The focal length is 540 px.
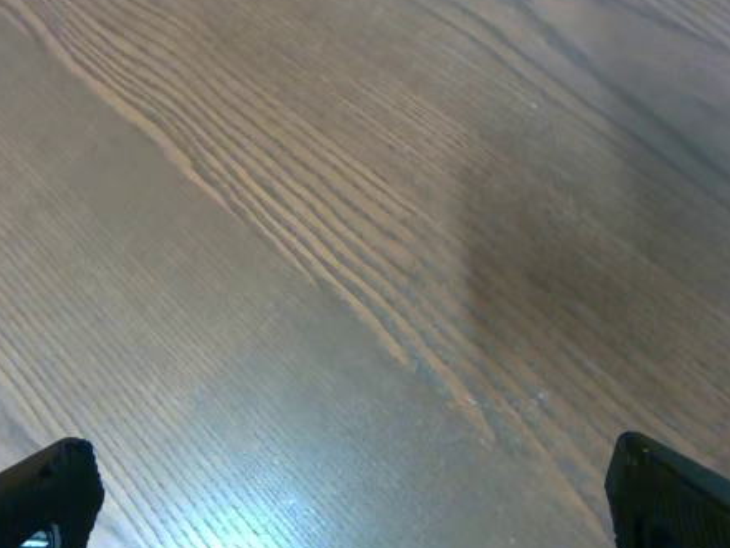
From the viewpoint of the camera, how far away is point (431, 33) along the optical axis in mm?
374

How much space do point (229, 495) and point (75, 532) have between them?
9.05 inches

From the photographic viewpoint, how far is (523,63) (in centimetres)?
36.3

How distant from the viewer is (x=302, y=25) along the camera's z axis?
38.4 cm

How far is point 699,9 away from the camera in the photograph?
1.195 ft

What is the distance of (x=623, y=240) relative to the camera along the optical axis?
328 mm

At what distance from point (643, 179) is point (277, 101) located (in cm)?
24.1

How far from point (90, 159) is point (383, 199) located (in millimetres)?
209

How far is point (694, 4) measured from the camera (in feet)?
1.198

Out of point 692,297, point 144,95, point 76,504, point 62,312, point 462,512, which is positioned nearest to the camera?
point 76,504

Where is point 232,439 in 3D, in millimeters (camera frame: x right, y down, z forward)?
(-78, 98, 313)

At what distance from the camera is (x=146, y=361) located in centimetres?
32.9

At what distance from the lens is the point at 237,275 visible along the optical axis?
339 mm

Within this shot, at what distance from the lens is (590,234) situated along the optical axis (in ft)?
1.084

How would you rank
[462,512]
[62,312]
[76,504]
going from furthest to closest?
1. [62,312]
2. [462,512]
3. [76,504]

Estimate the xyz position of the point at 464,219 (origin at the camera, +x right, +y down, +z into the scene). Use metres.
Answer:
(0.061, -0.034, 0.338)

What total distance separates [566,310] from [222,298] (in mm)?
208

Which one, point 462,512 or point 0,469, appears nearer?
point 462,512

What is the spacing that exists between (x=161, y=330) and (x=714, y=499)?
0.315 m

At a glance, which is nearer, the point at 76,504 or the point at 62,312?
the point at 76,504

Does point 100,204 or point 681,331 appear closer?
point 681,331

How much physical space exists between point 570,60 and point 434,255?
0.534 feet

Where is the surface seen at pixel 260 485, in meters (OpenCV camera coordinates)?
(-0.060, 0.122, 0.306)
